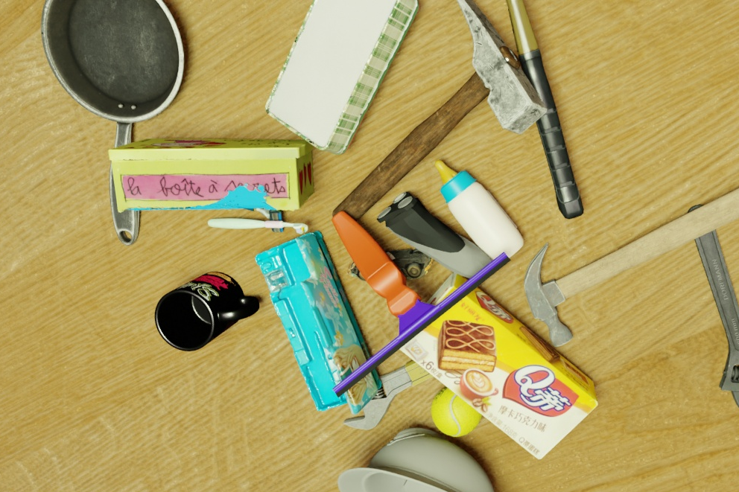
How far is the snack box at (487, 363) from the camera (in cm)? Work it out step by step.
Endpoints: (437, 318), (573, 429)
Physical size ≈ 21.7 cm
Size in pixels = √((573 - 437)² + (429 - 318)²) = 176 px
Focal length ≈ 680 px
Distance = focal length × physical size / size in pixels = 680 × 21.7 / 176 = 83.8 cm
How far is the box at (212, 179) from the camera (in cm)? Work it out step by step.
Endpoints: (111, 176), (313, 173)
Physical size ≈ 24.5 cm
Size in pixels = √((313 - 111)² + (176 - 173)²) = 202 px
Distance = focal length × physical size / size in pixels = 680 × 24.5 / 202 = 82.5 cm
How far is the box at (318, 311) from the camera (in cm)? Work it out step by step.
Endpoints: (285, 242), (355, 414)
Physical size ≈ 23.4 cm
Size in pixels = √((355 - 285)² + (414 - 242)²) = 186 px
Distance = focal length × physical size / size in pixels = 680 × 23.4 / 186 = 85.5 cm
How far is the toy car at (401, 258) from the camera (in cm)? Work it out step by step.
Endpoints: (349, 265), (432, 263)
Physical size ≈ 10.5 cm
Size in pixels = √((432 - 349)² + (265 - 263)²) = 83 px
Distance = focal length × physical size / size in pixels = 680 × 10.5 / 83 = 86.0 cm
